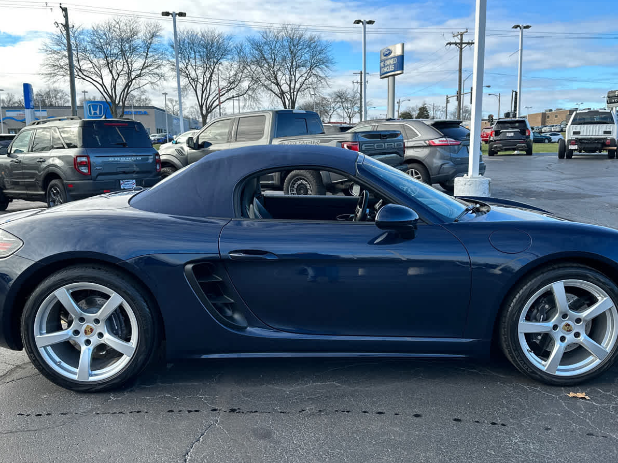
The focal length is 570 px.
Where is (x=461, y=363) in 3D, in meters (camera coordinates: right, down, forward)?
(0.96, 0.84, 3.58)

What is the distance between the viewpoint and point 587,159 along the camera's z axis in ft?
84.3

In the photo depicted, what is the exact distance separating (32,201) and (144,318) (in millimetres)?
10639

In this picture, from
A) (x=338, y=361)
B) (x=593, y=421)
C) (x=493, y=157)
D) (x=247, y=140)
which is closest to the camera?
(x=593, y=421)

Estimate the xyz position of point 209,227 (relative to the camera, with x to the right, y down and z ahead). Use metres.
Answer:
(-0.56, -0.02, 3.21)

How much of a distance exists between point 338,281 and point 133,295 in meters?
1.13

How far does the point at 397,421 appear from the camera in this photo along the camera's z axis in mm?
2884

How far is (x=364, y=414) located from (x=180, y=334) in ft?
3.61

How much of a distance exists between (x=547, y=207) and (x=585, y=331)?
804cm

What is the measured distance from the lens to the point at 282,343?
317 centimetres

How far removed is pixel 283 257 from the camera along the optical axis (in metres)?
3.11

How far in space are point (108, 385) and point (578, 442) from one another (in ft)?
8.11

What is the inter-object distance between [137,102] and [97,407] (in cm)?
6411

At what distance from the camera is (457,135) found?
14846mm

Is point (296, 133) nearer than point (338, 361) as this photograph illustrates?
No

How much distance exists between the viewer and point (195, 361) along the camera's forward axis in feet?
12.1

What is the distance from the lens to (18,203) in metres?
13.6

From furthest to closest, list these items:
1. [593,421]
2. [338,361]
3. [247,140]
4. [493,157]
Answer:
1. [493,157]
2. [247,140]
3. [338,361]
4. [593,421]

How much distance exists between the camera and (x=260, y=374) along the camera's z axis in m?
3.48

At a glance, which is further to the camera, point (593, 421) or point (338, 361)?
point (338, 361)

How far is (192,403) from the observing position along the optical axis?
123 inches

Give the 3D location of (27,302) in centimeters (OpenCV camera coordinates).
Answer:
(-160, 40, 327)
